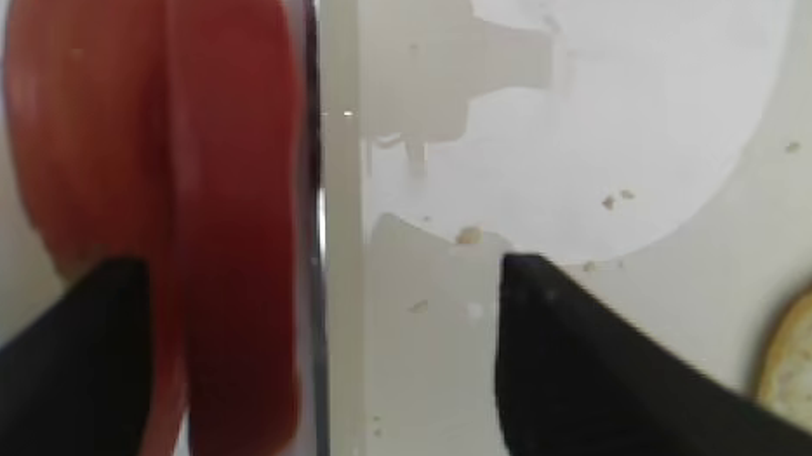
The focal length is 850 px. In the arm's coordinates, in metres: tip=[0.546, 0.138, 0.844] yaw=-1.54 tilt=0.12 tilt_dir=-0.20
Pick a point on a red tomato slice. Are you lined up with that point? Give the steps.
Red tomato slice: at (233, 68)
Spot straight below the gripper: (313, 181)
Error right in the picture ≈ -0.012 m
Error up in the picture ≈ 0.036 m
Picture right, in the arm's axes = (cos(yaw), sin(yaw)) = (cos(-1.54), sin(-1.54)) = (0.031, -1.000)
Picture up, in the arm's axes = (-sin(yaw), cos(yaw)) = (1.000, 0.031)
Move = error right · picture right + error up · picture up = -0.012 · (0.031, -1.000) + 0.036 · (1.000, 0.031) = (0.036, 0.013) m
Goal = tip + move = (0.546, 0.138) + (0.036, 0.013) = (0.582, 0.151) m
Length of the move = √(0.036² + 0.013²) = 0.038 m
Lined up (within 0.02 m)? 0.038 ≥ 0.02, so no
